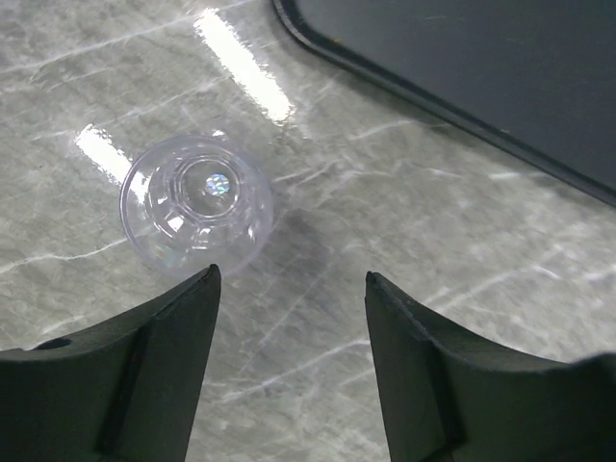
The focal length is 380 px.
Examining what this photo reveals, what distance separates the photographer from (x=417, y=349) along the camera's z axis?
0.078m

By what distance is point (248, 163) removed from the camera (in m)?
0.229

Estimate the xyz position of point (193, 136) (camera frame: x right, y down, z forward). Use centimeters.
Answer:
(-6.6, -5.7, 22.0)

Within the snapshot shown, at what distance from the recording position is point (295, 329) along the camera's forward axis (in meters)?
0.265

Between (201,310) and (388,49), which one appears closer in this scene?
(201,310)

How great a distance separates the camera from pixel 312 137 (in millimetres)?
232

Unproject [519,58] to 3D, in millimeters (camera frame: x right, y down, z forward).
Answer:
(137, -113, 240)

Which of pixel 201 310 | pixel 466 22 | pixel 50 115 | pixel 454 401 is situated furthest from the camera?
pixel 466 22

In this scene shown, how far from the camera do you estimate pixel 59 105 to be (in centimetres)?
20.3

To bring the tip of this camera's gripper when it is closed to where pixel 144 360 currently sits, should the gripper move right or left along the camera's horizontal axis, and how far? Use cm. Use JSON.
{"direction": "left", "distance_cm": 3.0}

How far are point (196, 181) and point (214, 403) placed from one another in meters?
0.160

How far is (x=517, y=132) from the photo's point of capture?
25.2 centimetres

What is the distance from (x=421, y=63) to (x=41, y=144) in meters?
0.225

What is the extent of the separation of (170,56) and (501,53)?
202 mm

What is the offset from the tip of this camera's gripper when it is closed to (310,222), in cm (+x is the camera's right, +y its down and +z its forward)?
(0.8, -2.5, 9.7)

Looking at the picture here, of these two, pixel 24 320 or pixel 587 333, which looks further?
pixel 587 333

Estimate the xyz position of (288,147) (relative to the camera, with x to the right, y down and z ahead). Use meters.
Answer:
(-0.011, -0.052, 0.231)

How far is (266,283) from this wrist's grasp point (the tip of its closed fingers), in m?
0.106

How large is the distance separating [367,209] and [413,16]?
0.389 ft

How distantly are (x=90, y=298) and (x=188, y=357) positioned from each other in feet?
0.520

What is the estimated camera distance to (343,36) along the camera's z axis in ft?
0.712

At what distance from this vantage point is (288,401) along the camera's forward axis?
28.0 centimetres

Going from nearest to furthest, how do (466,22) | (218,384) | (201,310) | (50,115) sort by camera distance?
(201,310) → (50,115) → (466,22) → (218,384)

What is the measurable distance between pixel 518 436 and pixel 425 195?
0.221 m

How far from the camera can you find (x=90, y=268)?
0.230 metres

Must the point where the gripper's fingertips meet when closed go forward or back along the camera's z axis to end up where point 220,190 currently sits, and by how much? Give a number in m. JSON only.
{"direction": "forward", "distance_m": 0.081}

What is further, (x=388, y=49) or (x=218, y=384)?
(x=218, y=384)
